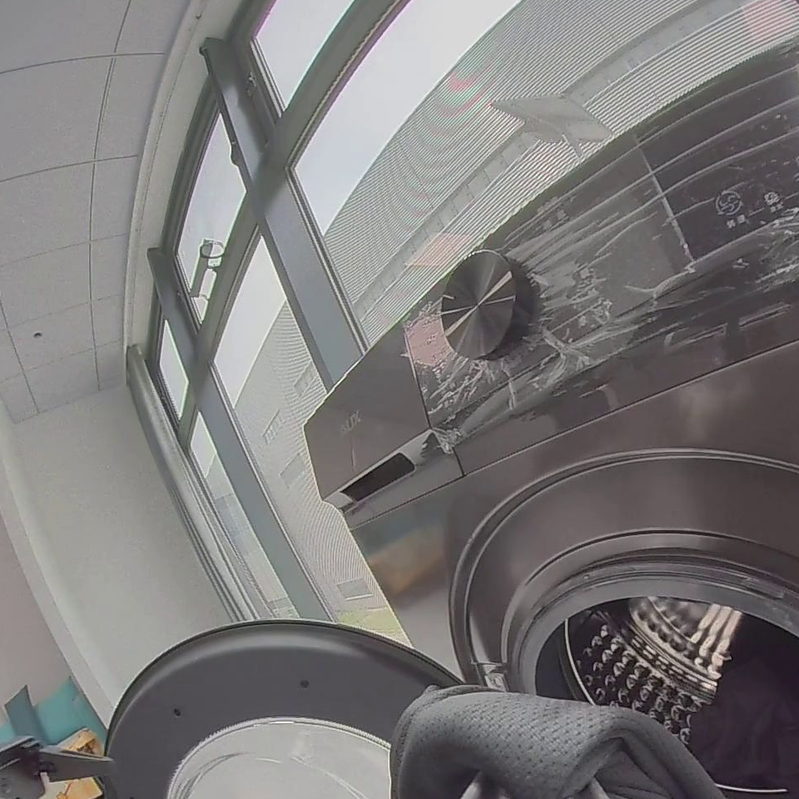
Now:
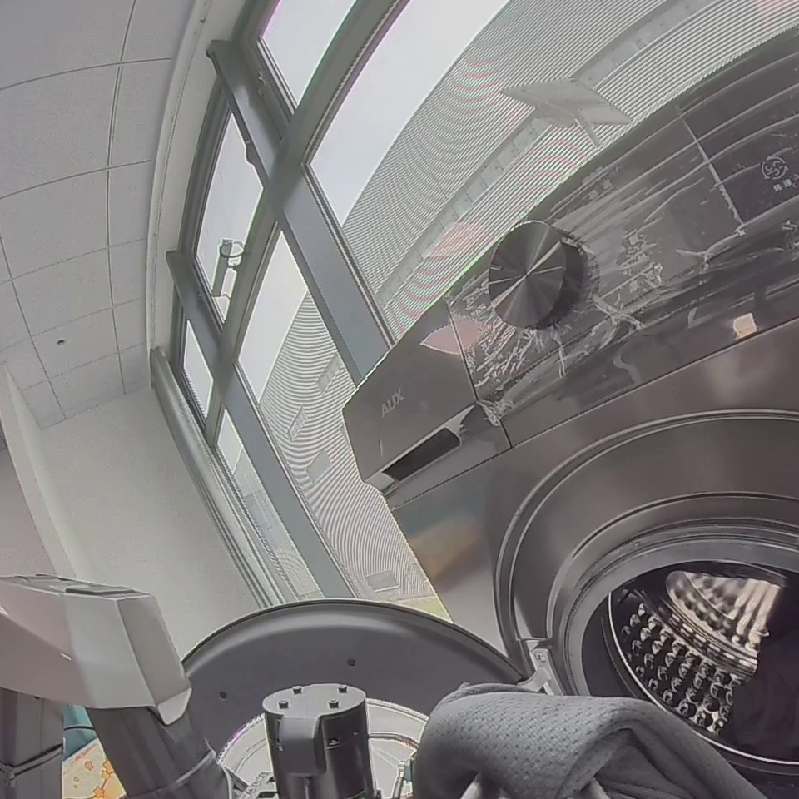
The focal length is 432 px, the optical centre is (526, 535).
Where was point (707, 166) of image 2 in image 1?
[661, 199]
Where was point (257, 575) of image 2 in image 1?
[226, 581]
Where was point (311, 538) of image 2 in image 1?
[282, 545]
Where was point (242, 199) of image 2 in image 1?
[225, 200]
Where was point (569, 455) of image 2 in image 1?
[520, 487]
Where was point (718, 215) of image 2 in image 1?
[669, 252]
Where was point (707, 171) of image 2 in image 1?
[660, 205]
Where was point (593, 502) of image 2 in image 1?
[543, 533]
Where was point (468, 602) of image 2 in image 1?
[425, 625]
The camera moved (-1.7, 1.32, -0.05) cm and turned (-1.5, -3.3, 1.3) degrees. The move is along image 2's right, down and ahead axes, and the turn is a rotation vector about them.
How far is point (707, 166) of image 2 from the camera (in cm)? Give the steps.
Match in image 1: (661, 199)
Lens distortion: too large to triangulate
Depth by eye ≈ 14.8 cm
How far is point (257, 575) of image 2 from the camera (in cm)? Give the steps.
Match in image 1: (226, 581)
Lens distortion: too large to triangulate
Depth by eye ≈ 325.1 cm
